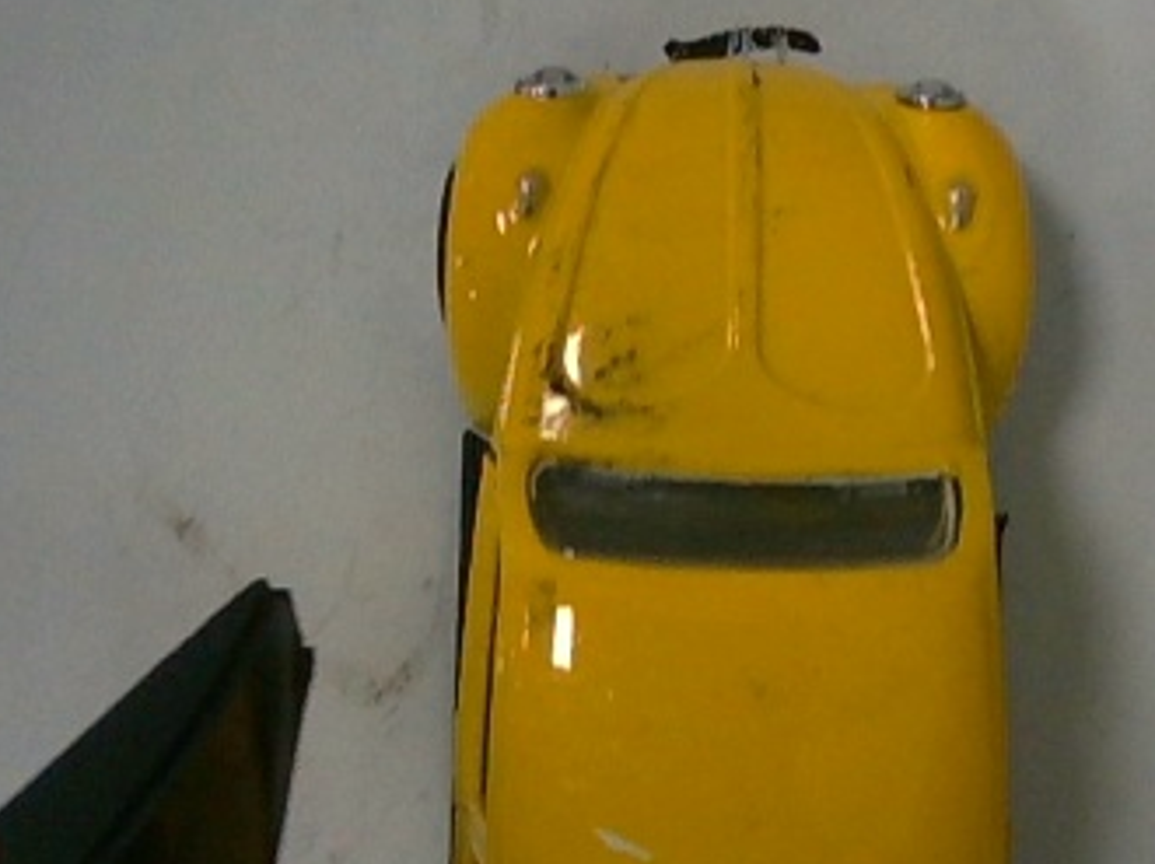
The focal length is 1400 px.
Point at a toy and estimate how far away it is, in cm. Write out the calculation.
Position in the image: (736, 281)
Edge pixels: (463, 564), (995, 571)
Apparent size = √((995 - 463)² + (571 - 564)²) = 532 px
Actual size ≈ 3.8 cm
Distance = focal length × actual size / apparent size = 1400 × 3.8 / 532 = 10.0 cm
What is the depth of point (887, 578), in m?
0.097
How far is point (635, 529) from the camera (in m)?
0.098
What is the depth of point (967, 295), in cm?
10.9
